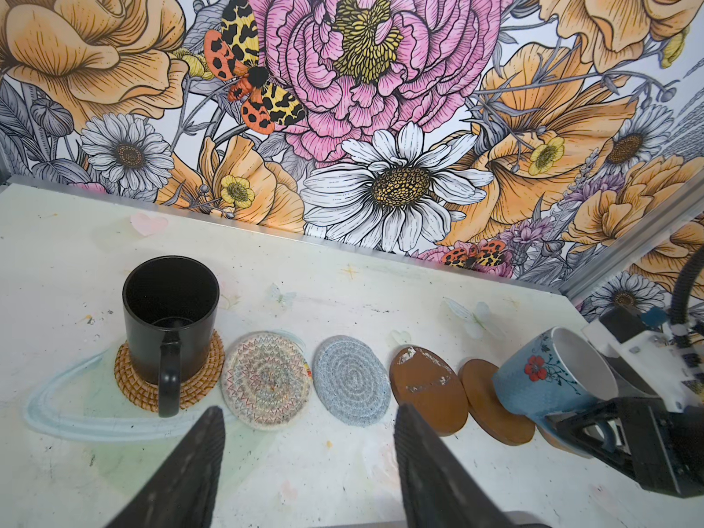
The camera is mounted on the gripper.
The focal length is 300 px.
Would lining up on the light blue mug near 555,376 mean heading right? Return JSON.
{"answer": true}

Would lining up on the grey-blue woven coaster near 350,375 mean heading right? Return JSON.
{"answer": true}

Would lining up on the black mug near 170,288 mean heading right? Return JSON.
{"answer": false}

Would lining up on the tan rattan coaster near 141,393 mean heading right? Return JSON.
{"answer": false}

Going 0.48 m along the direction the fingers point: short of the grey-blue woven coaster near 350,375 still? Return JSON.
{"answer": false}

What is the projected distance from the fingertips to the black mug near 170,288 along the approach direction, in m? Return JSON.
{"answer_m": 0.203}

